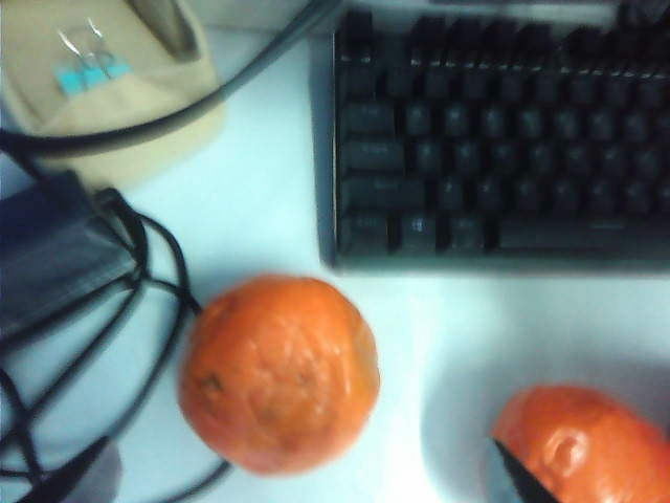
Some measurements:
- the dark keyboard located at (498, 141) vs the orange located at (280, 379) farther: The dark keyboard.
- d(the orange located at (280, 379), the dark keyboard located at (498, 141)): 0.163 m.
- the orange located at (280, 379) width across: 0.073 m.
